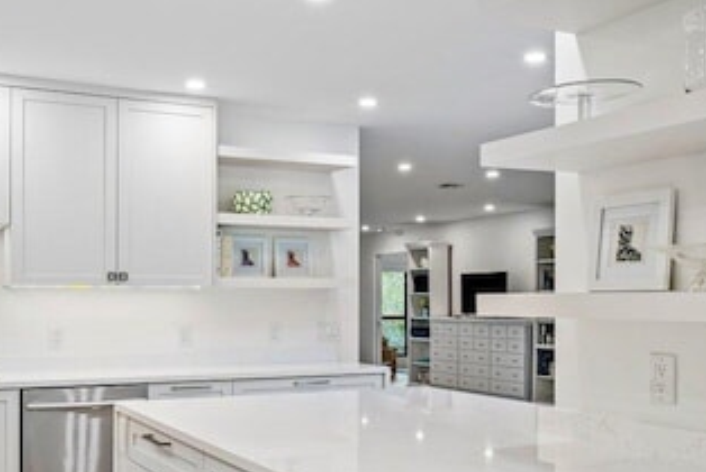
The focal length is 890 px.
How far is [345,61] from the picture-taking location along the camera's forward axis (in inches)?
165

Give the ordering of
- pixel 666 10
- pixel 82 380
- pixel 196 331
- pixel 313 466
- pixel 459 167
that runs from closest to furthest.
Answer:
pixel 313 466 < pixel 666 10 < pixel 82 380 < pixel 196 331 < pixel 459 167

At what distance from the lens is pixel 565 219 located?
2538 mm

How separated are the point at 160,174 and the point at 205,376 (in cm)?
113

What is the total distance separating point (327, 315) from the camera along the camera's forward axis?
5531 millimetres

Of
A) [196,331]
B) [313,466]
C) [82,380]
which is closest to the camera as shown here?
[313,466]

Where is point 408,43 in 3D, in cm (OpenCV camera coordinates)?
(23, -82, 393)

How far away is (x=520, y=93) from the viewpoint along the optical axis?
485cm

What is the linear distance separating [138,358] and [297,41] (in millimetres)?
2049

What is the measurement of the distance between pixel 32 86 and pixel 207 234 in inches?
45.8

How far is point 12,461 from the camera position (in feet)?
12.9

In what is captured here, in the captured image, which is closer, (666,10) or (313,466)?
(313,466)

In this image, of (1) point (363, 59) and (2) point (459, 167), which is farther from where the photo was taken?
(2) point (459, 167)

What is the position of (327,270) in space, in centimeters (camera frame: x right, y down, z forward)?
(-16, 22, 546)

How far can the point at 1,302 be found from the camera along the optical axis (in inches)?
178

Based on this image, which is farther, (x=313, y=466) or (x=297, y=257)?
(x=297, y=257)

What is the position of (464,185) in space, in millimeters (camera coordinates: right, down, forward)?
(1039, -464, 8540)

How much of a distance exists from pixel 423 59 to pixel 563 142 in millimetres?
2185

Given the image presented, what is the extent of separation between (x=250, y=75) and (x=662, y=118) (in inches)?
112

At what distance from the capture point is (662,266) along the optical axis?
7.14ft

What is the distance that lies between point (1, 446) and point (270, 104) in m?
2.34

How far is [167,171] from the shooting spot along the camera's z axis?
476cm

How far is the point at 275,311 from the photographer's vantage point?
212 inches
